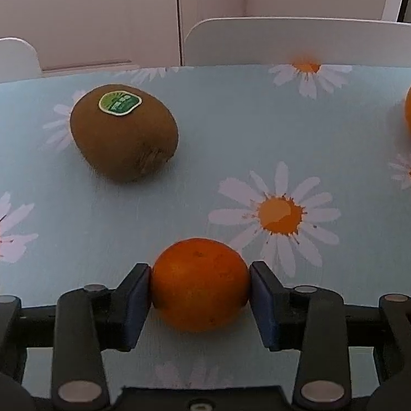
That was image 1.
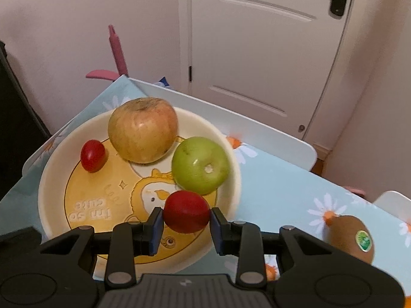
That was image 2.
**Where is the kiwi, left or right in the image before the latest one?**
left

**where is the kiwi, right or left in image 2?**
right

